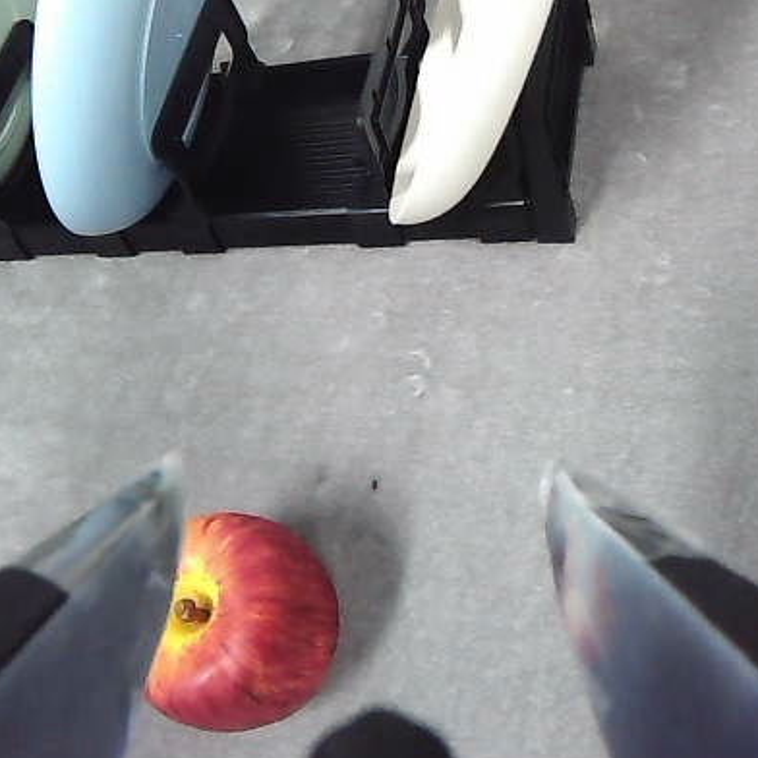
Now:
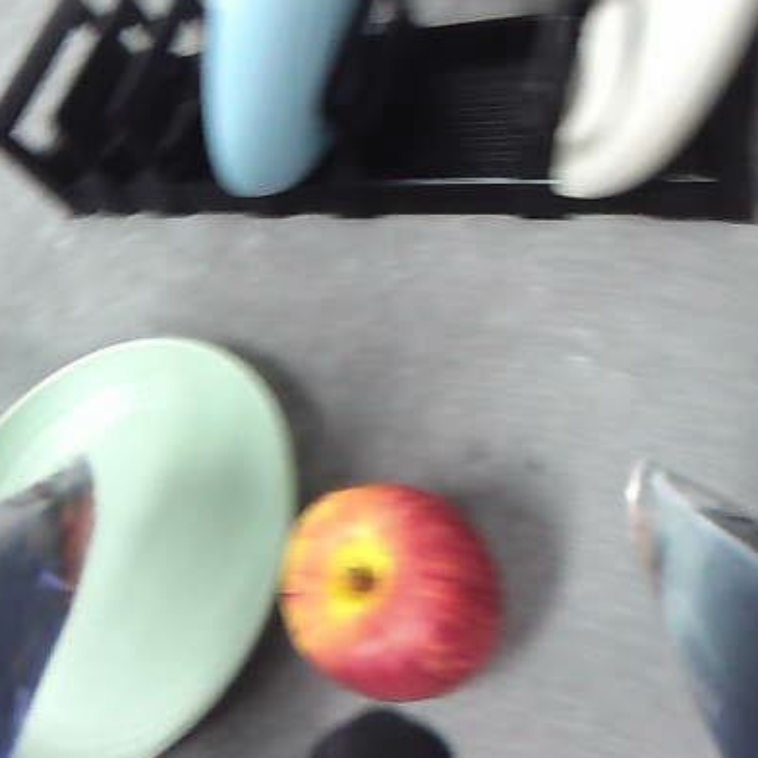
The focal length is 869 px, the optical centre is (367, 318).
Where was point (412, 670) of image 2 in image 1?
[242, 695]
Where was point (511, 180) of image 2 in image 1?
[351, 210]
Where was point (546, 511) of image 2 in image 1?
[385, 528]
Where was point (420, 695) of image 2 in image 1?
[255, 721]
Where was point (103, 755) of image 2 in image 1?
out of view
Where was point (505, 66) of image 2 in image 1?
[342, 103]
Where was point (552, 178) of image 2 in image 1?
[389, 207]
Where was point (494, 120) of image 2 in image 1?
[332, 154]
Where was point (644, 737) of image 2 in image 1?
[479, 740]
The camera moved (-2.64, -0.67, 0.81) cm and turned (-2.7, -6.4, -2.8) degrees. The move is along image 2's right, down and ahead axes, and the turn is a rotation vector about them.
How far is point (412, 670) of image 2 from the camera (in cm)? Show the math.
In image 1: (242, 695)
Lens distortion: small
Corrected for the turn = (242, 695) rotated by (2.7, 6.4, 2.8) degrees = (325, 640)
Parallax in x = 325 - 412 = -87 px
Pixels from centre = 325 - 367 = -42 px
Depth = (focal length · move right - pixels from centre · move ahead) / parallax = (869 · (-2.64) - (-42) · 0.81) / (-87) = (-2294.16 - (-34.02)) / (-87) = -2260.14 / (-87) = 26.0 cm
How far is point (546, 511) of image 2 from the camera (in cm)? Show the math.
In image 1: (385, 528)
Lens distortion: small
Corrected for the turn = (385, 528) rotated by (2.7, 6.4, 2.8) degrees = (473, 490)
Parallax in x = 473 - 546 = -73 px
Pixels from centre = 473 - 367 = 106 px
Depth = (focal length · move right - pixels from centre · move ahead) / parallax = (869 · (-2.64) - 106 · 0.81) / (-73) = (-2294.16 - 85.86) / (-73) = -2380.02 / (-73) = 32.6 cm
